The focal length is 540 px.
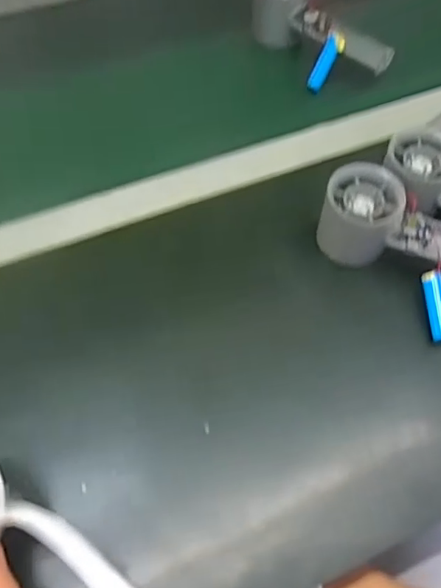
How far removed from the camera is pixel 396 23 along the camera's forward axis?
0.791m

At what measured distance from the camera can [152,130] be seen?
2.028 ft

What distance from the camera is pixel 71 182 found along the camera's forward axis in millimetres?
607

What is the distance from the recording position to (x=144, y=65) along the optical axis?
0.606m

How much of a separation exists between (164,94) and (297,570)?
0.499 m

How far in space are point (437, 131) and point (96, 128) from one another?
0.358 m

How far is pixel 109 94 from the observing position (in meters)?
0.605

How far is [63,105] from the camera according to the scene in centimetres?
59.5

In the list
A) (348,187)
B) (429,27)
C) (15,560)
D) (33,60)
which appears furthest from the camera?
(429,27)

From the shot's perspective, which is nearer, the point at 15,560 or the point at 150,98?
the point at 15,560

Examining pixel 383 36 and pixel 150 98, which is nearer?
pixel 150 98

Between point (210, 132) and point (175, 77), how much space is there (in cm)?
6.8

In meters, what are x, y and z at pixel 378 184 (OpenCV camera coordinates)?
(0.119, -0.082, 0.410)

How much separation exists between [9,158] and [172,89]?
0.624 ft

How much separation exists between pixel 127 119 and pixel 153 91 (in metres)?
0.041

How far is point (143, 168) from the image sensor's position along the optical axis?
624mm

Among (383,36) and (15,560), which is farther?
(383,36)

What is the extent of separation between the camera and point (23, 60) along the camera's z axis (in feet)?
1.880

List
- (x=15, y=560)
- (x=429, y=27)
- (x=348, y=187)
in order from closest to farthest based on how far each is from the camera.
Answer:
1. (x=15, y=560)
2. (x=348, y=187)
3. (x=429, y=27)

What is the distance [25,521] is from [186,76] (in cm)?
48.9

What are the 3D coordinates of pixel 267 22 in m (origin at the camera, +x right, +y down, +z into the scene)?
(0.048, -0.273, 0.566)

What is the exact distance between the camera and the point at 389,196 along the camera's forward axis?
40.7cm

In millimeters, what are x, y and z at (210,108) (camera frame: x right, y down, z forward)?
(-11, -205, 615)
